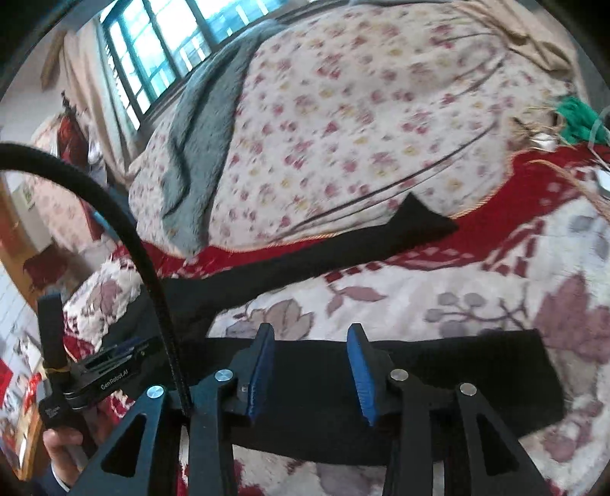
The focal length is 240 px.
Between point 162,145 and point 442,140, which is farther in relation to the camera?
point 162,145

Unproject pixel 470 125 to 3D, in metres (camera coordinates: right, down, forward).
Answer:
(0.298, -0.263, 0.288)

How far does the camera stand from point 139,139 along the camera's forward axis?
2.887ft

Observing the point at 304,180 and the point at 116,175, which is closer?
the point at 304,180

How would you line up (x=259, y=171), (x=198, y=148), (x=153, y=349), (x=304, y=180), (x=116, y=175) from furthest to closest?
(x=116, y=175), (x=198, y=148), (x=259, y=171), (x=304, y=180), (x=153, y=349)

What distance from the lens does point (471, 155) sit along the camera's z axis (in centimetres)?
29.9

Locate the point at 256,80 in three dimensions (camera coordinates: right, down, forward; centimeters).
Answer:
(-12.5, -47.0, 43.2)

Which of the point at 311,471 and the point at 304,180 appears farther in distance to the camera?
the point at 304,180

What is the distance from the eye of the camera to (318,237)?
476 mm

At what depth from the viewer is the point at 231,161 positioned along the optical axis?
546 mm

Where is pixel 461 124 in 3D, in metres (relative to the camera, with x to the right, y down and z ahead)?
(0.282, -0.267, 0.299)

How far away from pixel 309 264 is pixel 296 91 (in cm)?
39.6

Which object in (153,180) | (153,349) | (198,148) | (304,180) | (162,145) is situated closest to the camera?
(153,349)

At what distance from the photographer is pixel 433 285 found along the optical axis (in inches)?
10.08

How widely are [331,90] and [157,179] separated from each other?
0.71 metres

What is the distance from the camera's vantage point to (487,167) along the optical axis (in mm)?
290

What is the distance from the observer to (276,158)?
49.0 cm

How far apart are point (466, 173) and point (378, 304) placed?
0.29 metres

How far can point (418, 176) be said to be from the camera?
0.36 meters

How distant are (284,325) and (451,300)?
0.656 ft

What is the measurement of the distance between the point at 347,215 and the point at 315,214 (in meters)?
0.06

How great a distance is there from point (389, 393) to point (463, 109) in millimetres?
492

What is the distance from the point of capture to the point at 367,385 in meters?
0.08
